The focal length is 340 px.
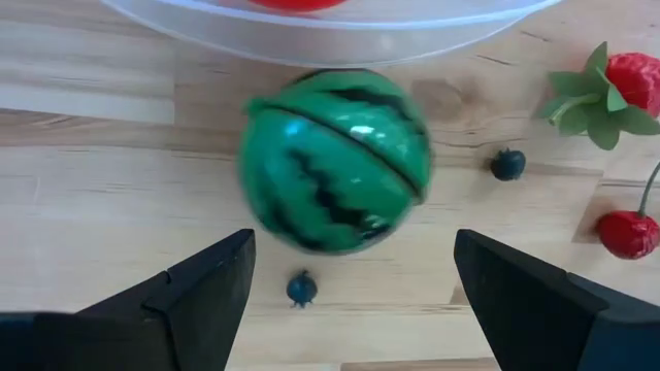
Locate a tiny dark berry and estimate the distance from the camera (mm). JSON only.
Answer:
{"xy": [300, 289], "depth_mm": 165}

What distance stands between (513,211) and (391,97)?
117mm

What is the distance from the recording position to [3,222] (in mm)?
140

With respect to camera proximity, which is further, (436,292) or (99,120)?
(436,292)

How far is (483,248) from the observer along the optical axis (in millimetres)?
91

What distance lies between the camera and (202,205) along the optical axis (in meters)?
0.148

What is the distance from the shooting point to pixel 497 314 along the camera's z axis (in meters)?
0.086

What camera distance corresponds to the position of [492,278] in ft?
0.285

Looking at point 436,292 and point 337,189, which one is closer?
point 337,189

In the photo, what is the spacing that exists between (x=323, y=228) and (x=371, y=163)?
0.96 inches

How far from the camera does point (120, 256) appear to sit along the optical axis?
5.99 inches

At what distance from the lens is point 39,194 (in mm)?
137

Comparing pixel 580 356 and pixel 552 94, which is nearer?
pixel 580 356

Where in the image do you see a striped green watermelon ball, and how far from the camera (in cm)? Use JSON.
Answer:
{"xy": [335, 159], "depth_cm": 9.2}

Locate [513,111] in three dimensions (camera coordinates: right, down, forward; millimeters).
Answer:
(83, -36, 153)

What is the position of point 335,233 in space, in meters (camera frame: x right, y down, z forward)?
(0.001, 0.014, 0.102)

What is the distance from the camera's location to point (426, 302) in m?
0.189

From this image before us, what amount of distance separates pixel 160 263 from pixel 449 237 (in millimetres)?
144

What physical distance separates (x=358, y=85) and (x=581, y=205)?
161 millimetres
